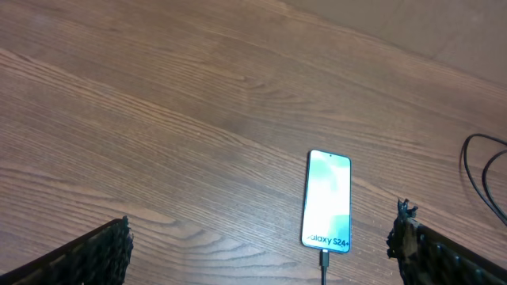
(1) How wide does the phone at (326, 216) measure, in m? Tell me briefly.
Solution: Measured across, the phone at (326, 216) comes to 0.076 m.
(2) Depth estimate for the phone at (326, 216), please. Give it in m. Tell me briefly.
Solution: The phone at (326, 216) has a depth from the camera of 0.402 m.
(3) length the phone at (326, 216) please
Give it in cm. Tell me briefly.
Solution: The maximum extent of the phone at (326, 216) is roughly 15.6 cm.
